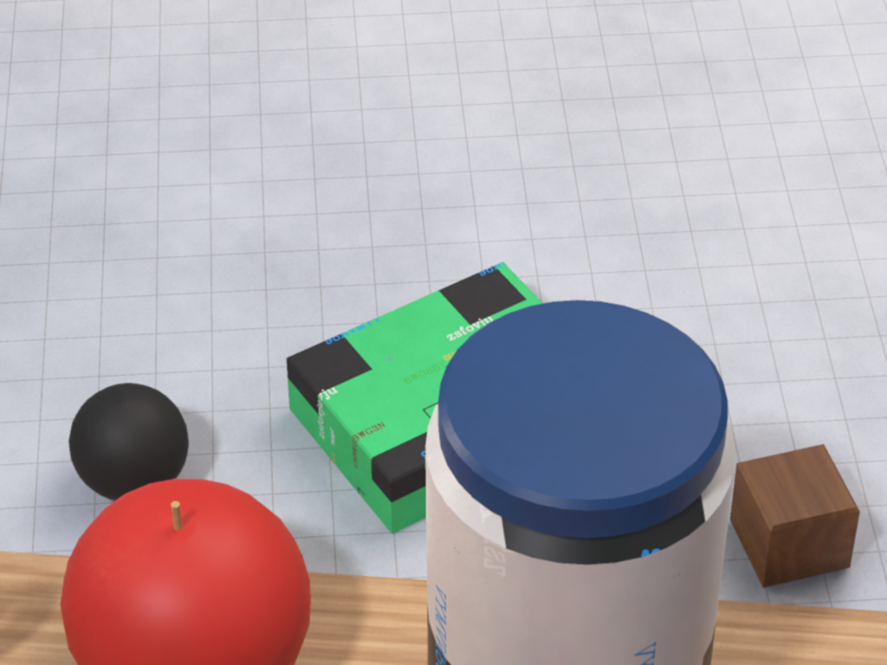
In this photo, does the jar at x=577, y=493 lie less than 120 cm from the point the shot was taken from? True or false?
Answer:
True
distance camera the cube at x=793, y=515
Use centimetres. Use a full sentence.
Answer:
The distance between the camera and the cube at x=793, y=515 comes out to 79.9 cm.
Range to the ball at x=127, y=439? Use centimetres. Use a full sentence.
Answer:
Relative to the camera, the ball at x=127, y=439 sits at a depth of 81.7 cm.
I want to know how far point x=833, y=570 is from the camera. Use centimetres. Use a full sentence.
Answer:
Point x=833, y=570 has a depth from the camera of 82.0 cm.
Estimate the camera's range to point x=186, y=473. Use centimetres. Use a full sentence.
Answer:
Relative to the camera, point x=186, y=473 sits at a depth of 85.4 cm.
